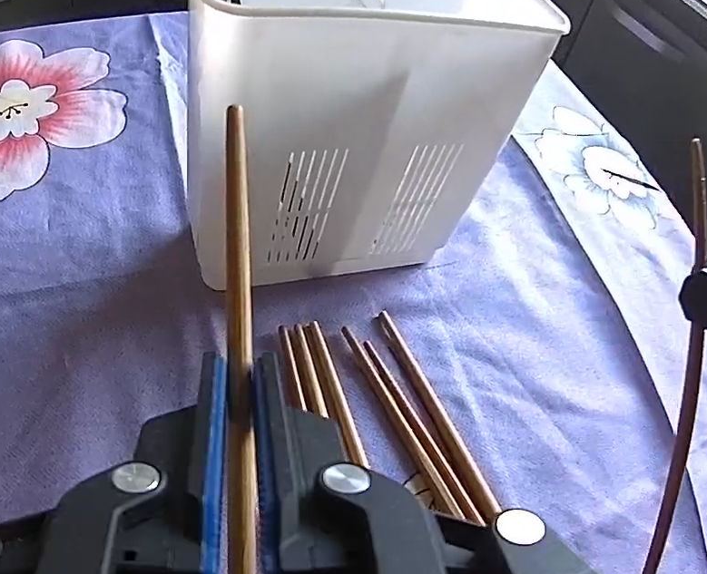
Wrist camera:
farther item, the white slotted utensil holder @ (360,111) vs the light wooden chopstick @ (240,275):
the white slotted utensil holder
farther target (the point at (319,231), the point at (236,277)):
the point at (319,231)
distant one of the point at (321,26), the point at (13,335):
the point at (13,335)
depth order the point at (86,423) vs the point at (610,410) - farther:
the point at (610,410)
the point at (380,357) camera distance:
274mm
